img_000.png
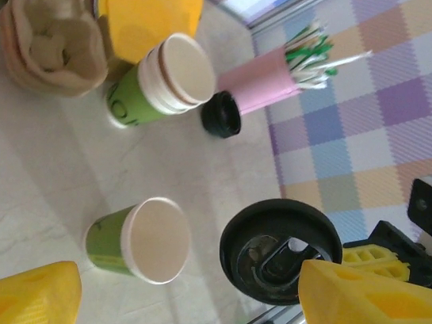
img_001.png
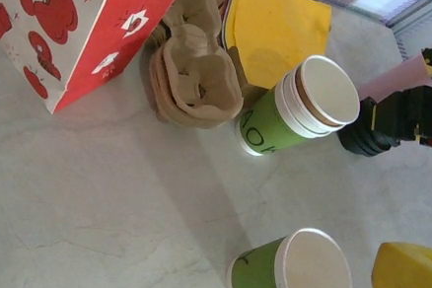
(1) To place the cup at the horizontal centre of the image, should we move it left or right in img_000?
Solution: right
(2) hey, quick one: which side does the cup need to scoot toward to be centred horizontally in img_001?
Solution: left
